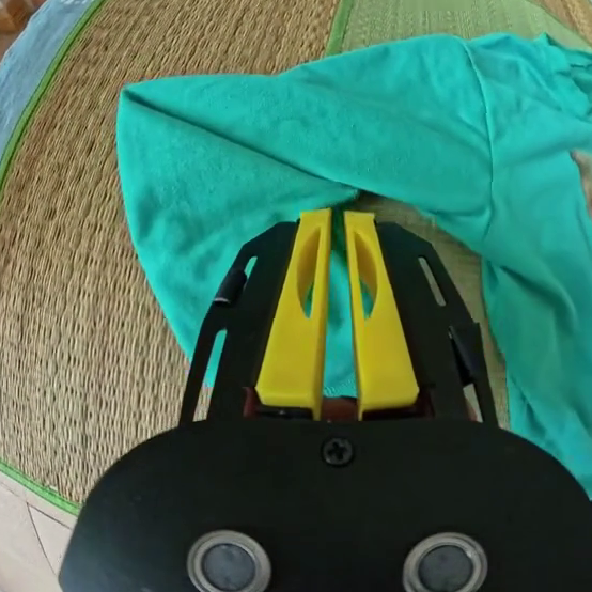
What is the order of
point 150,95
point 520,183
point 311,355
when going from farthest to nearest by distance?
point 520,183, point 150,95, point 311,355

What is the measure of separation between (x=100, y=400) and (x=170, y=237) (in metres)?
0.127

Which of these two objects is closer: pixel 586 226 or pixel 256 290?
pixel 256 290

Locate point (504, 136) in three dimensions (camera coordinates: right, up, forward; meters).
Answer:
(0.176, 0.128, 0.187)

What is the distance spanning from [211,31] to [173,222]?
18.1 centimetres

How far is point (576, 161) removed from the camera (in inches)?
8.11

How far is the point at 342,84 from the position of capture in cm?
18.6

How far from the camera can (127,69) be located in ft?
0.602

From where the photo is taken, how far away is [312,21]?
7.72 inches

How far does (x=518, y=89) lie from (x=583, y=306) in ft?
0.755

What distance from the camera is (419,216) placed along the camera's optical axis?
7.89 inches

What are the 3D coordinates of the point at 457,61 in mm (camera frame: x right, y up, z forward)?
(139, 199, 181)

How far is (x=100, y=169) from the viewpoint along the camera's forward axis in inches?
7.26

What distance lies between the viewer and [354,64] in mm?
188

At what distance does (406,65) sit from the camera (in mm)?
189

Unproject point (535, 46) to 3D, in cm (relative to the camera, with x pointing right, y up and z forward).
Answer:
(28.2, 28.2, 19.3)

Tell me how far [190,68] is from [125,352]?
0.712 ft

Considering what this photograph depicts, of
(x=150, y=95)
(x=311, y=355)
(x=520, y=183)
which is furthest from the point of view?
(x=520, y=183)

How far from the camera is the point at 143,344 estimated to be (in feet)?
0.621

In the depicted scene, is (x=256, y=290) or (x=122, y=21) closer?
(x=256, y=290)

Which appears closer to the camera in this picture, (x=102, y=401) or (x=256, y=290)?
(x=256, y=290)

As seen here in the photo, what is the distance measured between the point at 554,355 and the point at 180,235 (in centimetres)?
30.4

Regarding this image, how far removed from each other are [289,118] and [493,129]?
0.172 m
